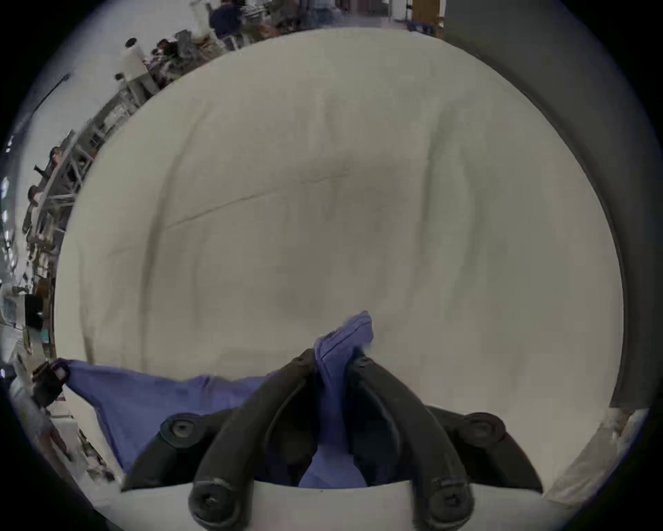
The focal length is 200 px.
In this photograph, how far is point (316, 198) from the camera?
0.467ft

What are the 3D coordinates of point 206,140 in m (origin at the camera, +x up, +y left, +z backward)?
(0.157, 0.157, -0.181)

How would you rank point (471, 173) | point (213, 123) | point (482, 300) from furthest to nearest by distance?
point (213, 123) > point (471, 173) > point (482, 300)

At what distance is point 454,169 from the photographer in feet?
0.466

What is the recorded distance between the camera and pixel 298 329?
0.124 meters

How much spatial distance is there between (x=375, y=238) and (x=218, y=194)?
144 millimetres

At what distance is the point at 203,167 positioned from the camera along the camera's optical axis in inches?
6.56

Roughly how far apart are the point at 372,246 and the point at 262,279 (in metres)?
0.079

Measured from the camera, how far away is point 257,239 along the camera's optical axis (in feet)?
0.454

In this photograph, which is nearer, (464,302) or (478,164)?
(464,302)

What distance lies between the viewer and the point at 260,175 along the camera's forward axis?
0.503ft

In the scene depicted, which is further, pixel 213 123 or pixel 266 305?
pixel 213 123

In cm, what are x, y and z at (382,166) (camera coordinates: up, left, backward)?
(8.2, -4.2, -14.6)

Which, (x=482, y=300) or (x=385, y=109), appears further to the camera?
(x=385, y=109)

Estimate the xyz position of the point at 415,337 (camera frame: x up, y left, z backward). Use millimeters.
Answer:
(-46, -54, -114)

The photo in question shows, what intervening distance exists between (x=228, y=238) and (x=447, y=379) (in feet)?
0.642

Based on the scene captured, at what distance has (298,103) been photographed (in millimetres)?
180

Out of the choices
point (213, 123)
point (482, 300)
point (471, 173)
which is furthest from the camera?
point (213, 123)

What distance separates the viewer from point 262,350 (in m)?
0.124

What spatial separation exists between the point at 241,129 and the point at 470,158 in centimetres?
25.0

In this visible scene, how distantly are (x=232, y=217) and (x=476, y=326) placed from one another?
0.207m

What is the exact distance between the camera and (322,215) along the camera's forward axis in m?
0.139

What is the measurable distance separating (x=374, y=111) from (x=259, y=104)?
150 mm
